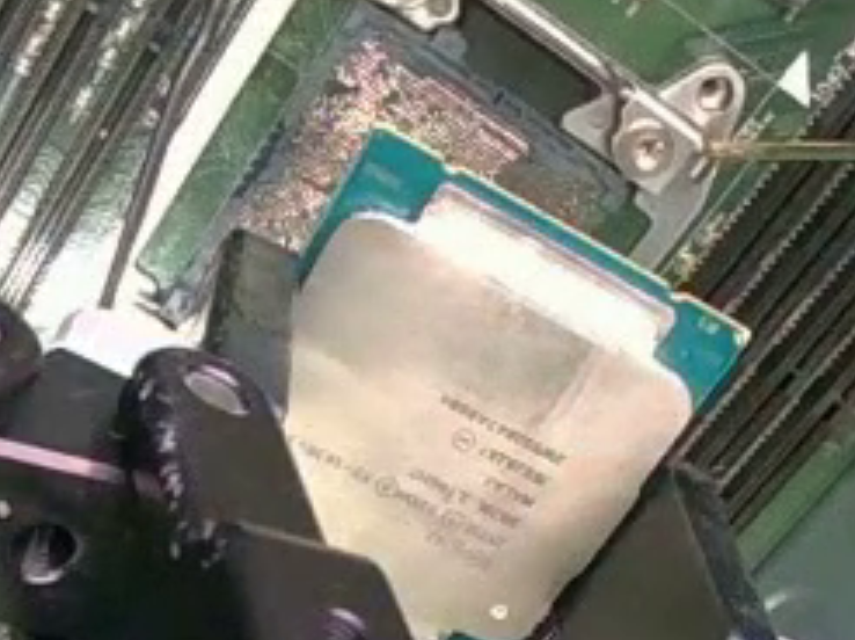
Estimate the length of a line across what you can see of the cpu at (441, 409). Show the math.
Physical size: about 4.1 cm
Endpoints: (294, 323), (625, 516)
Size in pixels = sqrt((625 - 294)^2 + (516 - 323)^2) = 383 px
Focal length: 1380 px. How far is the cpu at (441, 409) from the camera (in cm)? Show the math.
Distance = focal length * physical size / size in pixels = 1380 * 4.1 / 383 = 14.8 cm
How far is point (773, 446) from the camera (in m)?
0.24
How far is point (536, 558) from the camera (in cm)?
15.1
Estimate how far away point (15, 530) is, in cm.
10.3
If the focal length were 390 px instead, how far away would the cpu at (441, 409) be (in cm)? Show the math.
Distance = focal length * physical size / size in pixels = 390 * 4.1 / 383 = 4.2 cm
